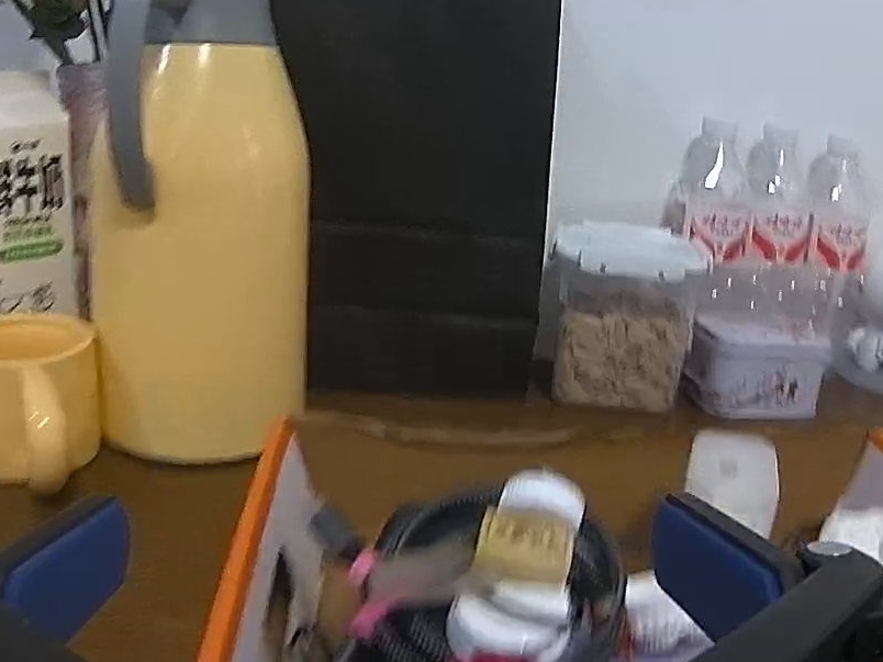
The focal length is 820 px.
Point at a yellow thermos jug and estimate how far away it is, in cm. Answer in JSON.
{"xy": [199, 157], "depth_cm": 43.8}
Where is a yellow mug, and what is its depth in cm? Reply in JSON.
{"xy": [22, 376], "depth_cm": 41.0}
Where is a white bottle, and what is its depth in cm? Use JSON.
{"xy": [779, 187], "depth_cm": 66.2}
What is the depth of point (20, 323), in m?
0.489
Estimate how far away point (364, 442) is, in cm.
39.3
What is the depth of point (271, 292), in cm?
48.4
